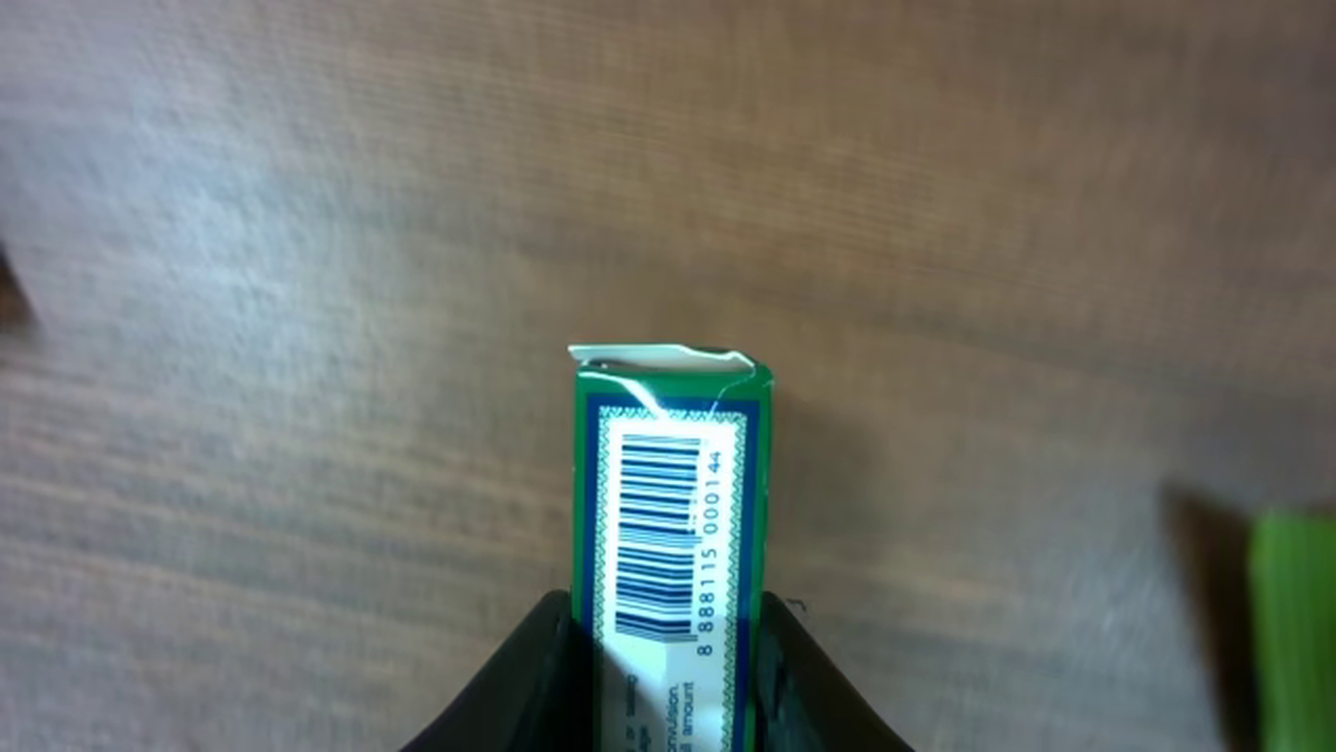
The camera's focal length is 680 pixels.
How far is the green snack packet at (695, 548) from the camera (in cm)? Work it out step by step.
Physical span ~ 2.3 cm
Edge pixels: (573, 548), (762, 548)
Apparent span = 762 - 573 = 189 px
Depth = focal length * physical span / apparent span = 680 * 2.3 / 189 = 8.3 cm
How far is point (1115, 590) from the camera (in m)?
0.121
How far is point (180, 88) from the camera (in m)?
0.127
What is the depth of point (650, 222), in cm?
12.5
